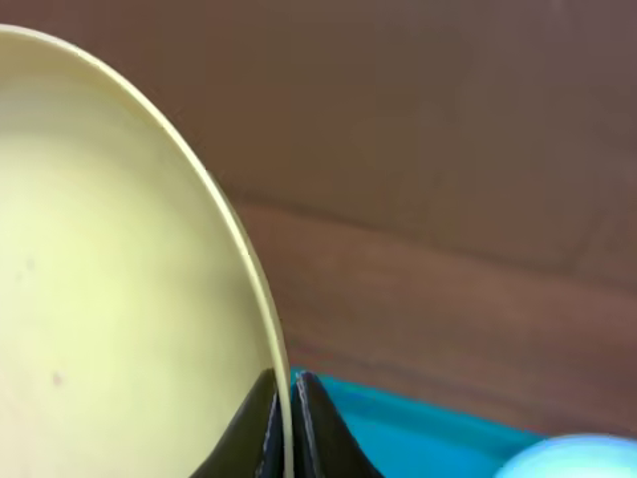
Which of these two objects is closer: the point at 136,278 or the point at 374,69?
the point at 136,278

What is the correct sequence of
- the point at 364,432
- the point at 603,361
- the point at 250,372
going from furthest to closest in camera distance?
the point at 603,361 > the point at 364,432 > the point at 250,372

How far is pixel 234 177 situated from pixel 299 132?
100 mm

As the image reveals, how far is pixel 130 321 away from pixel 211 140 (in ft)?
1.235

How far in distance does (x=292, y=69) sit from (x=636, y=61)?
264 mm

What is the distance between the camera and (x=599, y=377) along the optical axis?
13.19 inches

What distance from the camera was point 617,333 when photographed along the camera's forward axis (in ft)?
1.217

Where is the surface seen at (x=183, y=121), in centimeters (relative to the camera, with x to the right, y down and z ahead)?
(-14.6, -12.7, 45.5)

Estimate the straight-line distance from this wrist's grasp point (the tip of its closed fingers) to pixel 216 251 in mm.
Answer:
37

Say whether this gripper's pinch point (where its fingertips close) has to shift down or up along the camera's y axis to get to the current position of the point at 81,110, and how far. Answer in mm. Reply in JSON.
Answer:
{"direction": "up", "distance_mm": 66}

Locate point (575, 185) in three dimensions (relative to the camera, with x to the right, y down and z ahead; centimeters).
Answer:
(22.5, -4.7, 39.4)

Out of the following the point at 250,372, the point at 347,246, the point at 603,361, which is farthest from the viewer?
the point at 347,246

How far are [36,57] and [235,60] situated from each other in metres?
0.329

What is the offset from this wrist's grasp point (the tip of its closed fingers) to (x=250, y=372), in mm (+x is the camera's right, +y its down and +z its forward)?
(-9, -2, 9)

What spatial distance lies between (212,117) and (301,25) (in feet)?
0.442

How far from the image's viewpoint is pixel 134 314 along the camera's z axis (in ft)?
0.368

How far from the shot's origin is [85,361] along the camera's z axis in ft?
0.384

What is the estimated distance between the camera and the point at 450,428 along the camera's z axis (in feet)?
0.949

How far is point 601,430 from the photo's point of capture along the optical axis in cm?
30.2

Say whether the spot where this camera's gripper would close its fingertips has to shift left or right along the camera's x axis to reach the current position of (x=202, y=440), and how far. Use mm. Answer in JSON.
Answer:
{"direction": "left", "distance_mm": 23}

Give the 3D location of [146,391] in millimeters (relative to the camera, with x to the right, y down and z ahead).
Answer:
(-47, 41, 113)

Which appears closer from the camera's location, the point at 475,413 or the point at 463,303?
the point at 475,413

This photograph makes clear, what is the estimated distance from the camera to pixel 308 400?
0.077 meters

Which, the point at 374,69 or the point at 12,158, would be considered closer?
the point at 12,158

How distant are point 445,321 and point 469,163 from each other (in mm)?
148

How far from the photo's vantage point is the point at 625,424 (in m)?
0.307

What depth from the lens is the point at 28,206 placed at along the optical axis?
11.2 centimetres
